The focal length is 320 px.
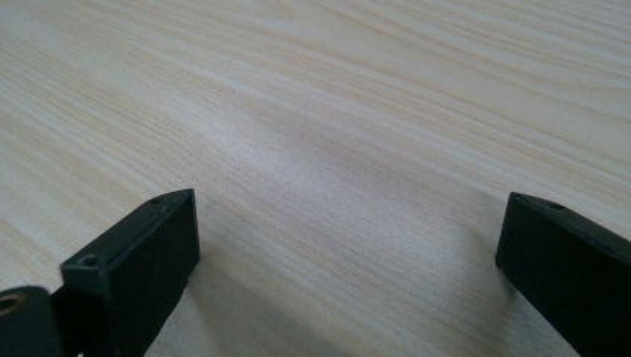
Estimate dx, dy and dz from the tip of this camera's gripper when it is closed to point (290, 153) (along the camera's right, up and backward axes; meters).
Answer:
(-0.017, 0.015, -0.003)

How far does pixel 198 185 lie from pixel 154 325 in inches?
2.10

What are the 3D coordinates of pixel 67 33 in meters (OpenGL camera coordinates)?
(-0.112, 0.066, -0.146)

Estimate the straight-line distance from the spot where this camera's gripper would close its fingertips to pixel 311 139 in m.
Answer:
0.02

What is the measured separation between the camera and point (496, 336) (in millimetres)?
89

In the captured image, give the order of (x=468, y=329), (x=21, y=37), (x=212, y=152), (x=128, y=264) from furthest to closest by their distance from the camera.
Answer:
(x=21, y=37), (x=212, y=152), (x=468, y=329), (x=128, y=264)

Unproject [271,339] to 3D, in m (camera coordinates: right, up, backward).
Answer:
(-0.012, -0.045, -0.089)

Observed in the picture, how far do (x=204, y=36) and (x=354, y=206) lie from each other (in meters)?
0.10

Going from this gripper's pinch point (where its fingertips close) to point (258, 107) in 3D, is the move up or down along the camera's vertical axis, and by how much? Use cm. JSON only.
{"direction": "up", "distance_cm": 3.4}

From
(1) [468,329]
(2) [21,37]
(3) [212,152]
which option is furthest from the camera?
(2) [21,37]

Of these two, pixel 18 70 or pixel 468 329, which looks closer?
pixel 468 329

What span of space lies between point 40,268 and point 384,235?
10.6 cm

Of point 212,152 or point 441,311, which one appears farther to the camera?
point 212,152

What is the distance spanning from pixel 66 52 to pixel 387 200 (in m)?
0.15

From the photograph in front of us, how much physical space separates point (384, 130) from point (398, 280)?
2.13 inches

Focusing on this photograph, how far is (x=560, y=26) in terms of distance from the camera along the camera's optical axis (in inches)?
5.75

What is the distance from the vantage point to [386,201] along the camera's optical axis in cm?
10.7

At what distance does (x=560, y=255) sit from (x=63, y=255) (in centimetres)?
13.2

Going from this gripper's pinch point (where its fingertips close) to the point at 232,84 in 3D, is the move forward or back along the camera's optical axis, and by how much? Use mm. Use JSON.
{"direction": "forward", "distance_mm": 19}

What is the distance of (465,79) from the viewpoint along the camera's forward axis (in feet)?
0.43

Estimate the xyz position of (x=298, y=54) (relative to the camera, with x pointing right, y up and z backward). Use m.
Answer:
(-0.007, 0.053, -0.139)

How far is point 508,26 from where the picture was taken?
0.480 feet

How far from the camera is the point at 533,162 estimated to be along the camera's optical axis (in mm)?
114

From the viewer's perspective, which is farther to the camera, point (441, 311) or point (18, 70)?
point (18, 70)

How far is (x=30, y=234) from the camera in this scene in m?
0.10

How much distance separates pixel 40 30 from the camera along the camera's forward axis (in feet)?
0.48

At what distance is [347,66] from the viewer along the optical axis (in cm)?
13.5
